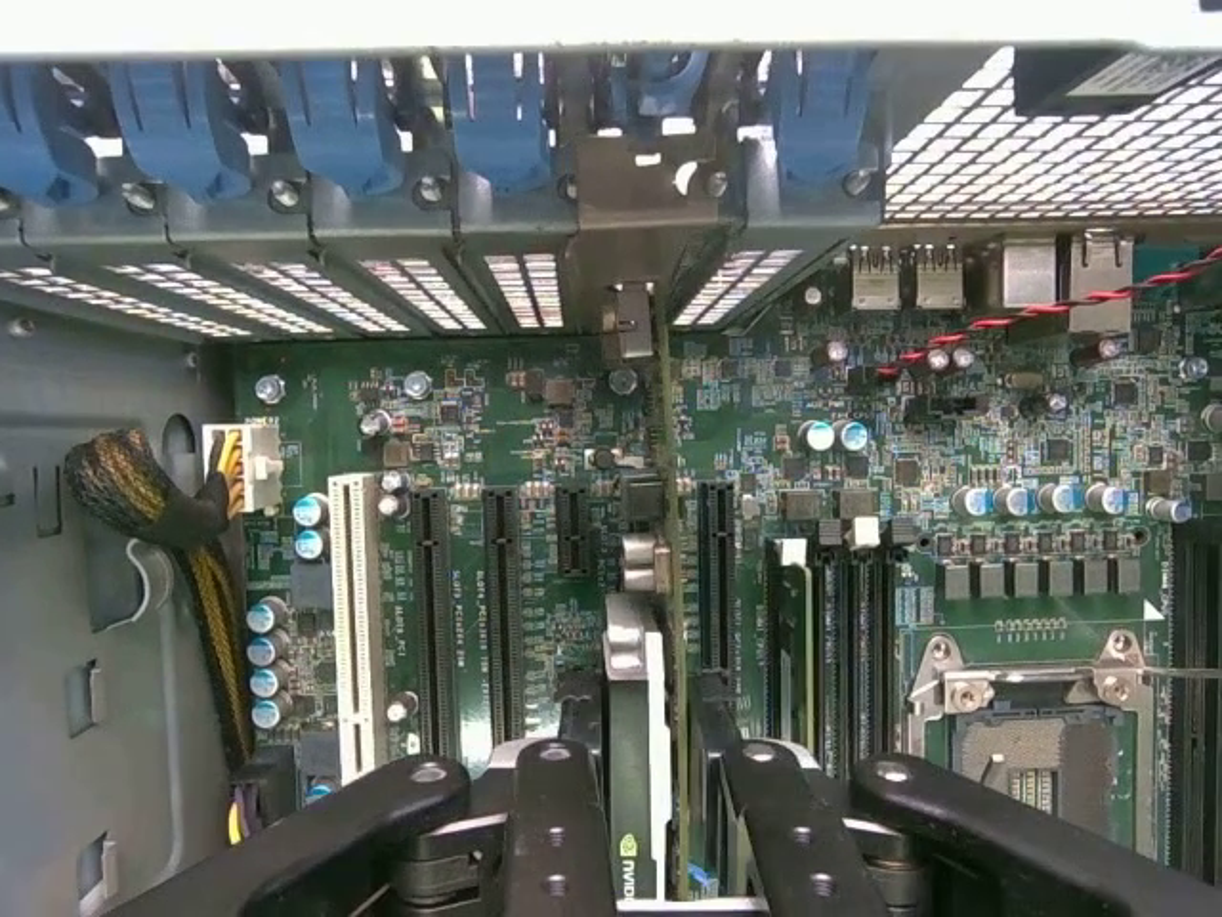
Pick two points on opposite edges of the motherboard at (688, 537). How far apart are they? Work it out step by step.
Physical span ≈ 26.8 cm
Edge pixels: (273, 510), (1172, 570)
Span in pixels = sqrt((1172 - 273)^2 + (570 - 510)^2) = 901 px
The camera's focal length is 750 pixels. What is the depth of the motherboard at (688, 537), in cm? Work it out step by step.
Depth = focal length * physical span / span in pixels = 750 * 26.8 / 901 = 22.3 cm
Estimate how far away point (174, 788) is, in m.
0.190
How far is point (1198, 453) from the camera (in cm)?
22.4
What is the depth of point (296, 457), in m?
0.214
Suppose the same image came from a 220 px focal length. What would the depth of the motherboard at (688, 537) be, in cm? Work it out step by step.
Depth = focal length * physical span / span in pixels = 220 * 26.8 / 901 = 6.5 cm
